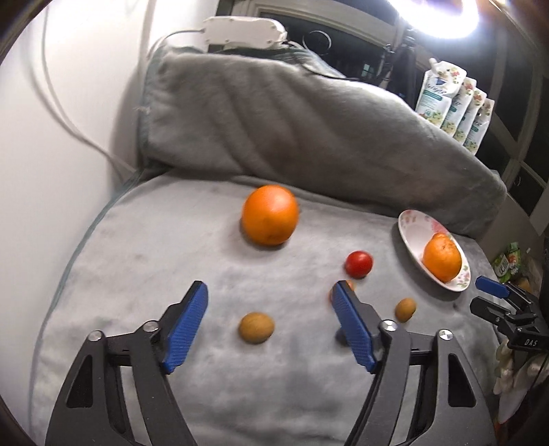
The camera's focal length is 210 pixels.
### Which has the larger distance to the camera, the grey fleece blanket at (349,141) or the plate?
plate

### 20 centimetres of clearance, enough for the orange at (271,209)? True or false?
true

### depth of the orange at (271,209)
Report lengths in centimetres. Digits only.
21.6

